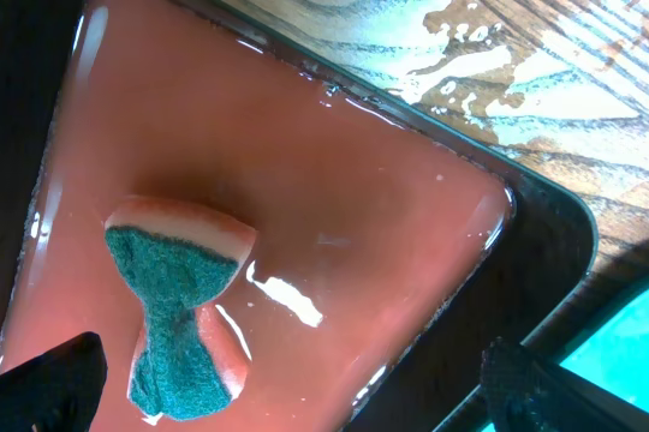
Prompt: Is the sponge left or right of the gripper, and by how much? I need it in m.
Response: Something like 0.04 m left.

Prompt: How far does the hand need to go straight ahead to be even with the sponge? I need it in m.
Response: 0.05 m or so.

